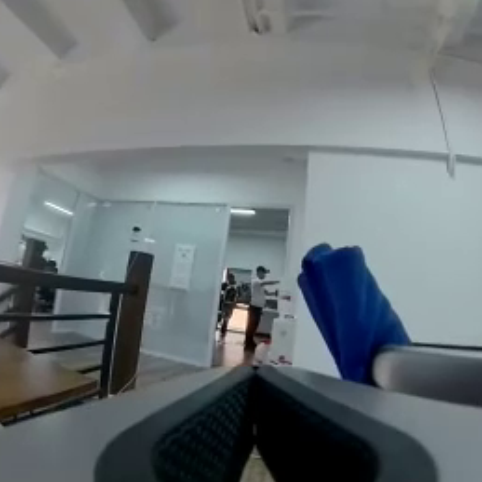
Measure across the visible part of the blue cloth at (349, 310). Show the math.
Actual size: about 3.6 cm
Edges: (318, 326), (383, 294)
Size in the image = sqrt((383 - 318)^2 + (326 - 294)^2) = 72 px
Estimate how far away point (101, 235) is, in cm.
429.5
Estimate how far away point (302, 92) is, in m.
2.02
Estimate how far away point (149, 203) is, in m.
4.28
